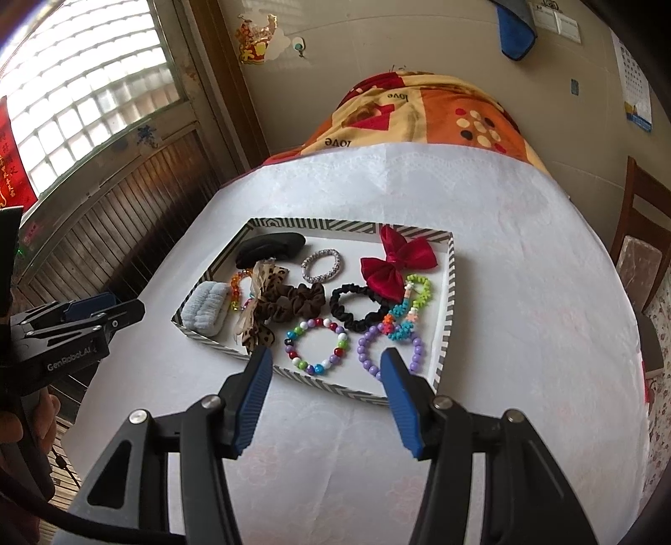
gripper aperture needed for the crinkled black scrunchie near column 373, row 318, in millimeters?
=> I'd estimate 67mm.
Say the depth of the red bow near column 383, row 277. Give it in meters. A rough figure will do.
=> Roughly 0.30m from the viewpoint.
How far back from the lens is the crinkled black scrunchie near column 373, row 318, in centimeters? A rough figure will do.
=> It's about 28cm away.
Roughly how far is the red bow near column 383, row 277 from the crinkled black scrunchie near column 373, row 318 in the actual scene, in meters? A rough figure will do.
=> 0.05m or so.
